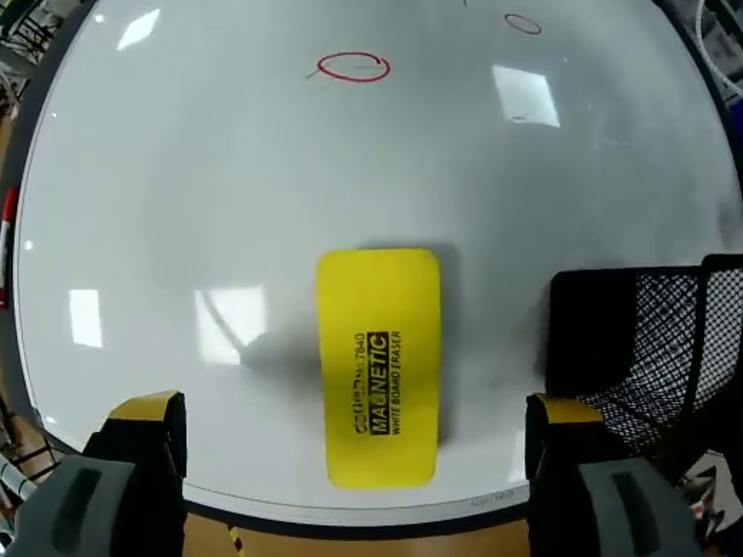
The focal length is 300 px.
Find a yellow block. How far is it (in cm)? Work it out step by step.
Pixel: (379, 296)
Edges: (323, 368), (438, 368)
Apparent span = 438 - 323 = 115 px
Real span: about 4.6 cm
Distance from the camera = focal length * real span / apparent span = 300 * 4.6 / 115 = 12.0 cm
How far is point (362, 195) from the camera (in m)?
0.145
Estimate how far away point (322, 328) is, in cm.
11.8
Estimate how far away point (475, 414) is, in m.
0.139
